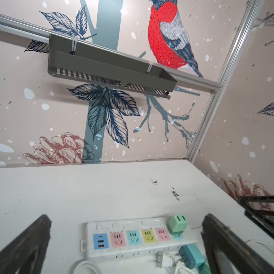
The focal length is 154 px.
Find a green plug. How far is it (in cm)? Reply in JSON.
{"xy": [177, 222], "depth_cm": 40.3}
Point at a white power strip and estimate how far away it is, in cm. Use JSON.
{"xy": [139, 237], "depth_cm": 39.3}
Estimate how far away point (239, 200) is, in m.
0.313
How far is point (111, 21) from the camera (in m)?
0.525
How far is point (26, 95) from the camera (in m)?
0.511
